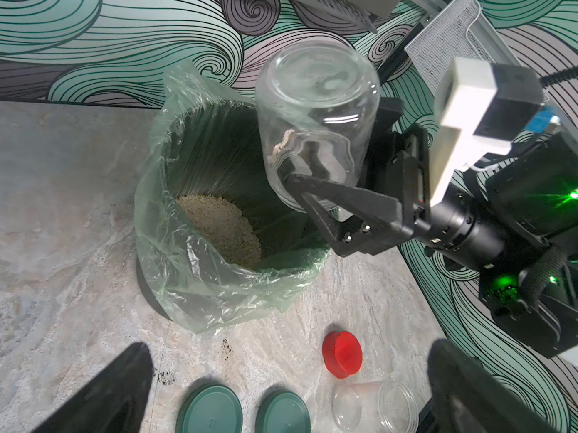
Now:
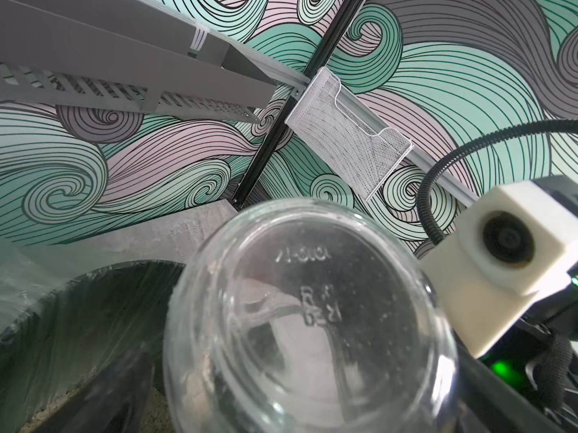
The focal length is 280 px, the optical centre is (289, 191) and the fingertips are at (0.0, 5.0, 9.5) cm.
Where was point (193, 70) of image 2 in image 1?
out of view
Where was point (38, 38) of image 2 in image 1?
out of view
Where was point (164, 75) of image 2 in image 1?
out of view
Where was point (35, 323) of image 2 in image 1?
[200, 115]
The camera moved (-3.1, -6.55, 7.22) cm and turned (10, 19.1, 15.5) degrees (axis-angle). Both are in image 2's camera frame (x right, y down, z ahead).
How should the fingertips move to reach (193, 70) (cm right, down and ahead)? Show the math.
Same point in image 1: out of view, so can't triangulate
Depth by eye ≈ 27.9 cm
Right of the camera ≈ -9.6 cm
Down from the camera ≈ -11.3 cm
Offset = (right, down, depth) - fingertips = (-9.6, -11.3, 27.9) - (0.0, 5.0, 9.5) = (-9.6, -16.3, 18.4) cm
If I closed now, would that point be between the fingertips? no
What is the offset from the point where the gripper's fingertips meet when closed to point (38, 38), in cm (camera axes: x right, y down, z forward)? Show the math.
Same point in image 1: out of view, so can't triangulate
Depth by eye ≈ 17.5 cm
Right of the camera ≈ -15.7 cm
Down from the camera ≈ -9.0 cm
Offset = (right, down, depth) - fingertips = (-15.7, -9.0, 17.5) - (0.0, 5.0, 9.5) = (-15.7, -14.0, 8.0) cm
If I closed now, would that point be between the fingertips? no
